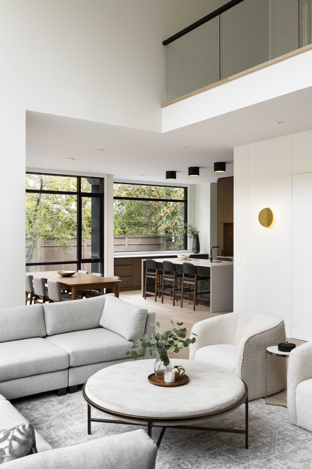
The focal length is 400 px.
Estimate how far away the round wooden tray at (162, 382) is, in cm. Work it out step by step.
Edges: (147, 379), (188, 380)
True span ≈ 26.4 cm
Apparent span = √((188 - 147)² + (380 - 379)²) = 41 px
Distance = focal length × true span / apparent span = 400 × 26.4 / 41 = 257.6 cm
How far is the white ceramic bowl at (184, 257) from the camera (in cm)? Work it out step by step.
Edges: (176, 255), (190, 255)
True span ≈ 28.1 cm
Apparent span = 190 - 176 = 14 px
Distance = focal length × true span / apparent span = 400 × 28.1 / 14 = 802.9 cm
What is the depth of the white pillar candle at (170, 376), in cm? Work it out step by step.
Edges: (169, 368), (169, 384)
True span ≈ 10.3 cm
Apparent span = 384 - 368 = 16 px
Distance = focal length × true span / apparent span = 400 × 10.3 / 16 = 257.5 cm
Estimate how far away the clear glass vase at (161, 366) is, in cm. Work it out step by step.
Edges: (157, 352), (157, 377)
True span ≈ 16.8 cm
Apparent span = 377 - 352 = 25 px
Distance = focal length × true span / apparent span = 400 × 16.8 / 25 = 268.8 cm
